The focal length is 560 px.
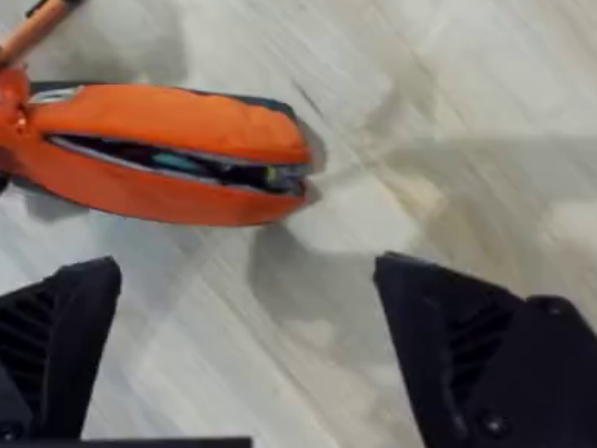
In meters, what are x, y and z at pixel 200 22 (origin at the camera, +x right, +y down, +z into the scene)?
(-0.066, -0.135, 0.373)

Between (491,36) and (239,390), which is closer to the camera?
(491,36)

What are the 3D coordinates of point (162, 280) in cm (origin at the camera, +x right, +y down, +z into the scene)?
(-9.9, 4.1, 40.1)

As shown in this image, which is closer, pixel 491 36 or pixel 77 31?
pixel 491 36

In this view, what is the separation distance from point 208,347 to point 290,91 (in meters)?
0.19

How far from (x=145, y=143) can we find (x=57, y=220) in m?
0.15

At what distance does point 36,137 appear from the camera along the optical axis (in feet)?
0.98

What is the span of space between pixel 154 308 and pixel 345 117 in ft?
0.63

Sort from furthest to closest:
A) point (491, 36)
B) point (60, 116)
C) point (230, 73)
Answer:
1. point (230, 73)
2. point (491, 36)
3. point (60, 116)

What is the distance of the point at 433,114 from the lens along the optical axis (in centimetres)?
35.9

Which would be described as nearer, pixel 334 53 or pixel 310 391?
pixel 334 53

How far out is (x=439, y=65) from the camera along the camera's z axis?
0.35m

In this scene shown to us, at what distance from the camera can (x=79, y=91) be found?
12.75 inches

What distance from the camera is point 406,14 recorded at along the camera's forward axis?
354 millimetres

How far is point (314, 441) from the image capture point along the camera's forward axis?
0.40 meters

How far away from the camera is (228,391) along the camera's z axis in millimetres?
404

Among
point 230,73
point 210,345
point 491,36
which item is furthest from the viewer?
point 210,345

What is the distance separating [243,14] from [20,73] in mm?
145

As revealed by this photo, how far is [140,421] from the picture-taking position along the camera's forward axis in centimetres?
41.8

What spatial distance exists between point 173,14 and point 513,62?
0.713 ft

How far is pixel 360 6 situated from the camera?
35.7 centimetres

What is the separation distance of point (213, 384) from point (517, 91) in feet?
0.92

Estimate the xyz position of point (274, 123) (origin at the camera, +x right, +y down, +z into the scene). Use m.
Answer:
(-0.014, -0.056, 0.315)
